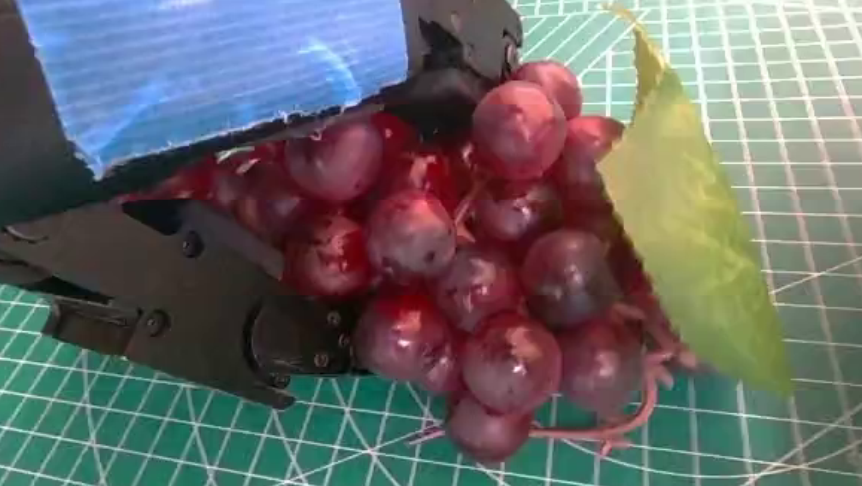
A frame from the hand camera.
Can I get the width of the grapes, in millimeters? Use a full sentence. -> A gripper closing on the grapes needs an opening of about 15 millimeters.
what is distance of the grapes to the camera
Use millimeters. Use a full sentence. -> The image puts the grapes at a depth of 109 millimeters.
